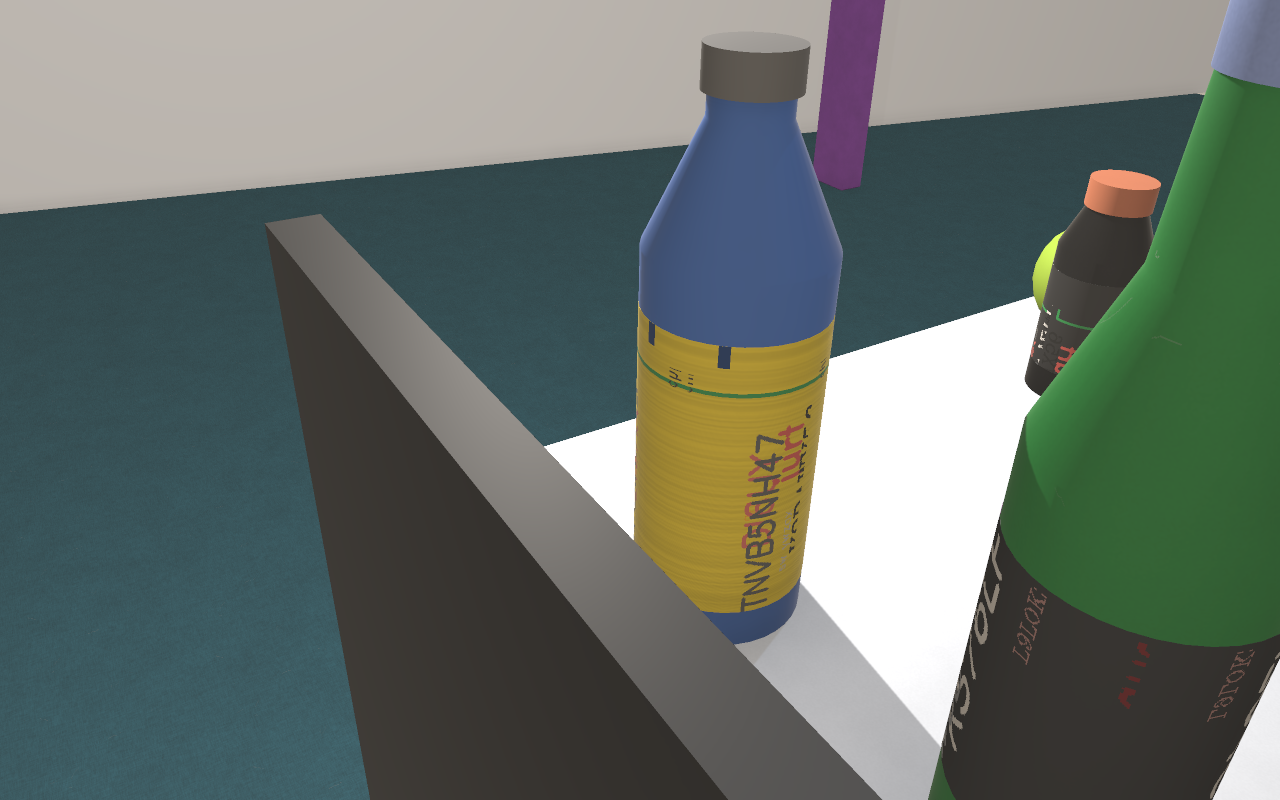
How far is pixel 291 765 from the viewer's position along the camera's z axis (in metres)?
1.37

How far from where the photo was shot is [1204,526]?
6.93 inches

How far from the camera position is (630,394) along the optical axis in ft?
7.46

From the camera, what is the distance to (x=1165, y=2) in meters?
4.64

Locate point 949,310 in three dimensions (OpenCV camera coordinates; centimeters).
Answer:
(84.7, -24.5, 270.0)

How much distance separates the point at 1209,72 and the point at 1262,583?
5.77m

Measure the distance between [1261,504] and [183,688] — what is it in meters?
1.59

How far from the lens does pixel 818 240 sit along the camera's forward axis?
28.3cm

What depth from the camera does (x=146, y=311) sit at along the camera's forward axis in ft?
8.54

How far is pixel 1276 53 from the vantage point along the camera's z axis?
0.15 metres

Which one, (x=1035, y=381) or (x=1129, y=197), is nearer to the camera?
(x=1129, y=197)

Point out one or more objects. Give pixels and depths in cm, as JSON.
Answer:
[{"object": "bottle", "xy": [1092, 267], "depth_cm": 45.8}]

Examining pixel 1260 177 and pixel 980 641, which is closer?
pixel 1260 177

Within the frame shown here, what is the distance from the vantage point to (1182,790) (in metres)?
0.21

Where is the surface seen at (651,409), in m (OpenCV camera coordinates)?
(0.004, 0.003, 0.313)

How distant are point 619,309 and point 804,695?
2.37 metres

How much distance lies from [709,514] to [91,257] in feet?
10.17

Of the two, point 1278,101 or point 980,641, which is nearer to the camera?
point 1278,101
